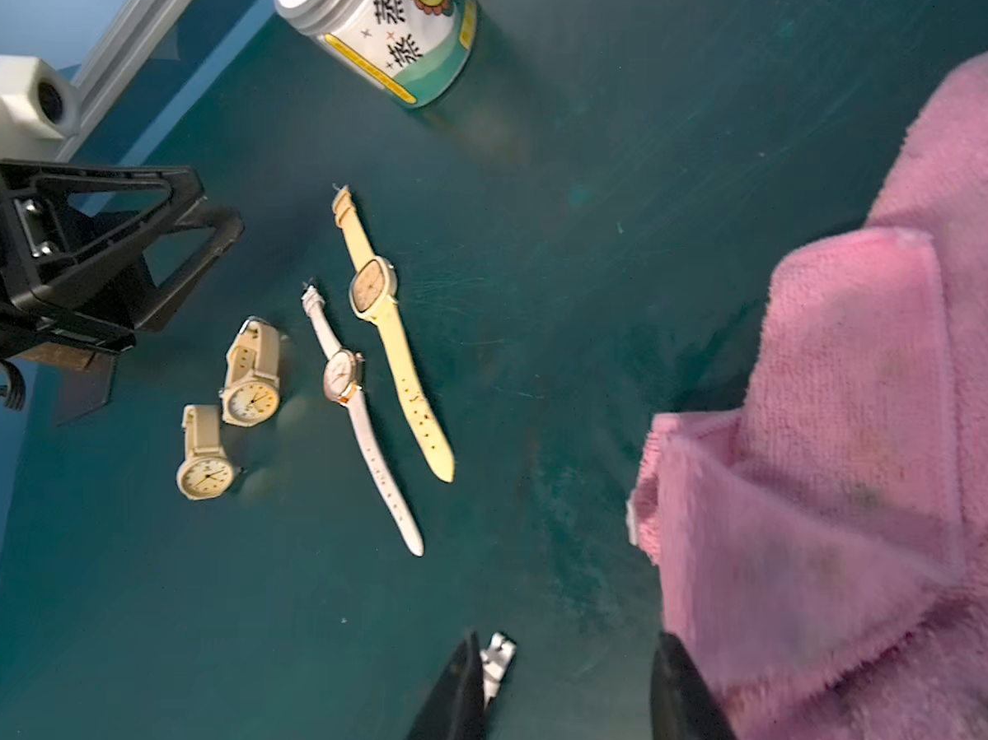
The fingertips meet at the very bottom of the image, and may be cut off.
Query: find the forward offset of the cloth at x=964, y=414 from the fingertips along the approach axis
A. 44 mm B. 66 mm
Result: B
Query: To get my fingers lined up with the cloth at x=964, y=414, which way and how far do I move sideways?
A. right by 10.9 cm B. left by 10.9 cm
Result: A
